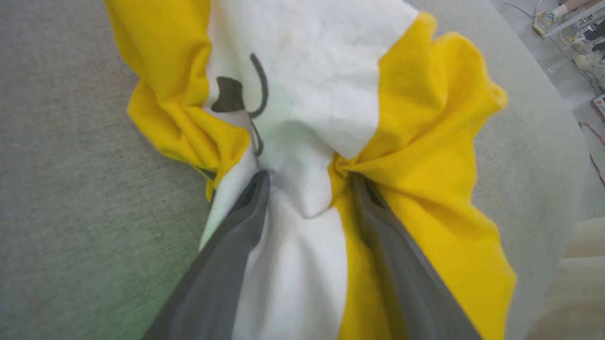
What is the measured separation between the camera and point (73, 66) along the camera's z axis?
0.310 ft

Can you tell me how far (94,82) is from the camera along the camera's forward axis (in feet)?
0.311

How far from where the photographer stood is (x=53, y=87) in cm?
8.9

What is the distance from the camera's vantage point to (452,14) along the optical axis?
26.3cm

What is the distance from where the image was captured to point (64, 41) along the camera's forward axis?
0.099m

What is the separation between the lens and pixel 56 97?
0.288 ft

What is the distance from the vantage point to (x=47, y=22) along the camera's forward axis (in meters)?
0.101

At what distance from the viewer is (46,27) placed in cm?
9.9
